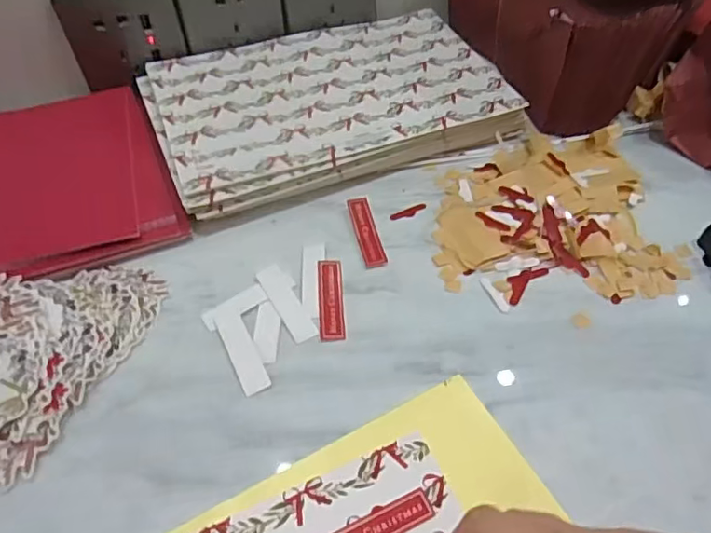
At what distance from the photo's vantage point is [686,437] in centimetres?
28.9

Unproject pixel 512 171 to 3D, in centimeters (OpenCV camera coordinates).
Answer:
(11.8, -7.1, 42.3)

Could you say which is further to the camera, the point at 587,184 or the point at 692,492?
the point at 587,184

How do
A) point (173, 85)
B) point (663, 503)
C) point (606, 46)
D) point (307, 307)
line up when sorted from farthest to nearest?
point (173, 85), point (606, 46), point (307, 307), point (663, 503)

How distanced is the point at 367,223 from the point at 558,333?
0.145m

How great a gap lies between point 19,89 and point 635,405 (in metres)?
0.513

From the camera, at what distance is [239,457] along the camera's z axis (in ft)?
0.973

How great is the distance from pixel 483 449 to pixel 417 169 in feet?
0.747

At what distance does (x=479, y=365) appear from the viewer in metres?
0.323

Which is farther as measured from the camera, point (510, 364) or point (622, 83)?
point (622, 83)

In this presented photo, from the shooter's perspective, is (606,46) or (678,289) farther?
(606,46)

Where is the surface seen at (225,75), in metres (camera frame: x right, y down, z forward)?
(-0.105, -0.154, 0.476)

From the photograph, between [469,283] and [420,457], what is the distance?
11.9cm

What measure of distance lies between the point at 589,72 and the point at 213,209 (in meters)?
0.290

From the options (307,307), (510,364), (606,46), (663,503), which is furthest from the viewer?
(606,46)

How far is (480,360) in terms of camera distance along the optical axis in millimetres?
325

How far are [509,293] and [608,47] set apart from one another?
0.653 ft

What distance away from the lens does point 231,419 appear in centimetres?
31.0

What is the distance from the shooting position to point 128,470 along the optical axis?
0.295 m

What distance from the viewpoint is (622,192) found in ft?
1.331

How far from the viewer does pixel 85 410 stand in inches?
12.44

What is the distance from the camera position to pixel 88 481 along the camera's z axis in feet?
0.960

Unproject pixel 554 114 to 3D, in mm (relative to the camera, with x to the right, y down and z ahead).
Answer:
(159, -122, 448)
